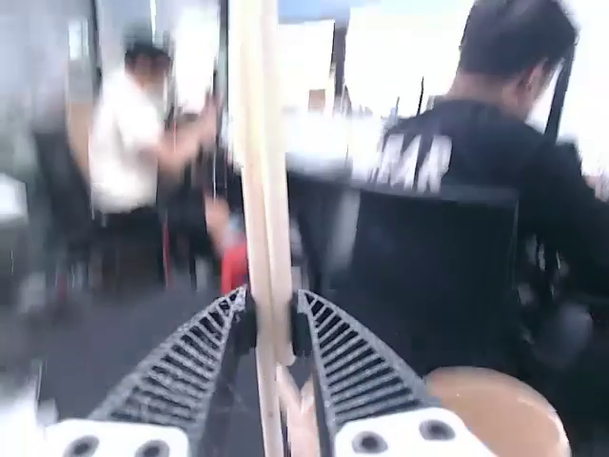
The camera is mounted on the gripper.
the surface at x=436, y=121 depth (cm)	68.7
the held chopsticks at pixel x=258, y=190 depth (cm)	12.3
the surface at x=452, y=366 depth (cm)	67.1
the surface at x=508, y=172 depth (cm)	66.0
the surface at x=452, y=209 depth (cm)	60.0
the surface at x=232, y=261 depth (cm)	178.0
